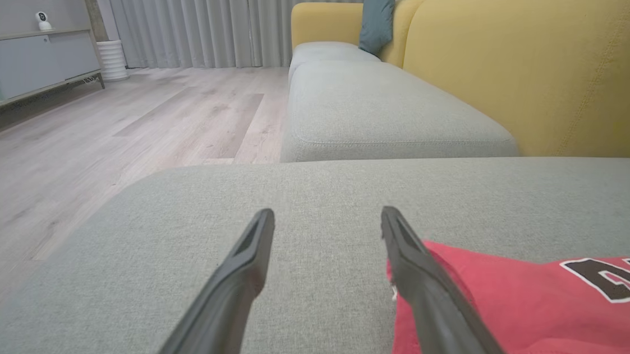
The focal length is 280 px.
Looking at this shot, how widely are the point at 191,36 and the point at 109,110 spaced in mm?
1877

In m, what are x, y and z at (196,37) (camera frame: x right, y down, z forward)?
(-1.427, -1.684, 3.400)

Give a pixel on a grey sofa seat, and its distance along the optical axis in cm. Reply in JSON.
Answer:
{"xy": [382, 113], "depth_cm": 68.3}

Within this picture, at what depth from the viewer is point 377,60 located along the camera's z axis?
5.336ft

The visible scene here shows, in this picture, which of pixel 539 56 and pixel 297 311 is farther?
pixel 539 56

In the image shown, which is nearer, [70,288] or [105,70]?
[70,288]

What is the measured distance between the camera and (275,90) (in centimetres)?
250.4

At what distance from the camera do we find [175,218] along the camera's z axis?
312 millimetres

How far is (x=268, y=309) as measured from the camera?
0.668ft

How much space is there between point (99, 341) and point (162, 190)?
0.22m

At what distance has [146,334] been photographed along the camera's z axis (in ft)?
0.63

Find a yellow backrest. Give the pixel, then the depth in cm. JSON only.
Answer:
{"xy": [545, 63], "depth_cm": 60.5}

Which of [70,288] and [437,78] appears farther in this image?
[437,78]

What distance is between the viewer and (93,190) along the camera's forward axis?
1061 millimetres

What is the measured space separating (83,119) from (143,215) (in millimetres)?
1998

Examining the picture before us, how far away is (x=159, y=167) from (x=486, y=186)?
1.26m

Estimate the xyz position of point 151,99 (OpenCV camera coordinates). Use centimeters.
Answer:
(-128.7, -61.3, 222.0)

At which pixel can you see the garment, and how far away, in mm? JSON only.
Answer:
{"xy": [528, 315], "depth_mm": 143}

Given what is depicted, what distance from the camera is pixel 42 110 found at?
78.31 inches

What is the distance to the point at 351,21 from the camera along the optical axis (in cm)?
254.0
